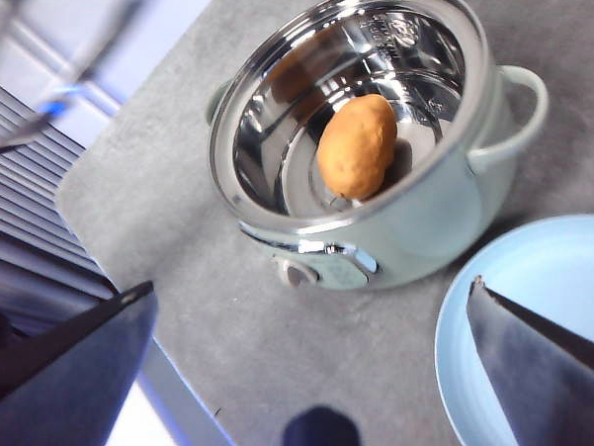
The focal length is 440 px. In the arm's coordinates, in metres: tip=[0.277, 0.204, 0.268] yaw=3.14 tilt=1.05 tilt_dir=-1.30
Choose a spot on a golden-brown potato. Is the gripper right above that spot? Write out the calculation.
Golden-brown potato: at (358, 144)
Going straight down, the gripper lands at: (453, 425)
Offset right in the picture ≈ -0.026 m
Offset up in the picture ≈ 0.194 m
Picture right, in the arm's axes = (cos(yaw), sin(yaw)) = (cos(3.14), sin(3.14)) = (-1.000, 0.002)
Picture up, in the arm's axes = (-sin(yaw), cos(yaw)) = (-0.002, -1.000)
Move = offset right × picture right + offset up × picture up = -0.026 × (-1.000, 0.002) + 0.194 × (-0.002, -1.000) = (0.026, -0.194) m
Target = tip + move = (0.277, 0.204) + (0.026, -0.194) = (0.303, 0.010) m
Distance to move = √(0.026² + (-0.194)²) = 0.196 m
Lined up (within 0.02 m)? 0.196 ≥ 0.02, so no
